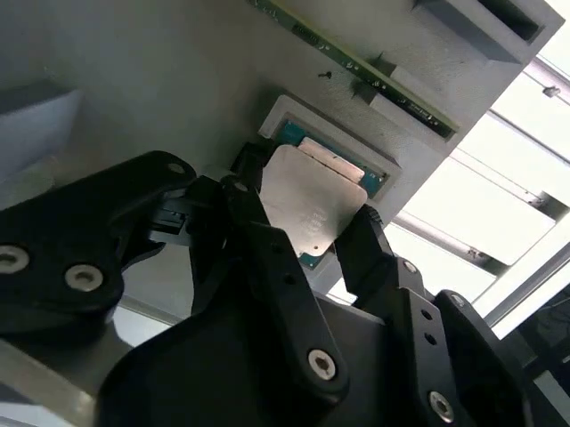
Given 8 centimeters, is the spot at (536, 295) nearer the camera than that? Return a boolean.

False

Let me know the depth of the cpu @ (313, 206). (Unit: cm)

Depth: 14.6 centimeters.

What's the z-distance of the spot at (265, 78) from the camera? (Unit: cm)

Roughly 13.5 centimeters from the viewpoint.

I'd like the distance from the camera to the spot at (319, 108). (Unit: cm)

Its depth is about 14.0 centimeters.

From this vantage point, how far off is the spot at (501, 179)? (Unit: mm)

It's about 162 millimeters away.

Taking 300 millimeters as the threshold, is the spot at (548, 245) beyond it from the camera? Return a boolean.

False

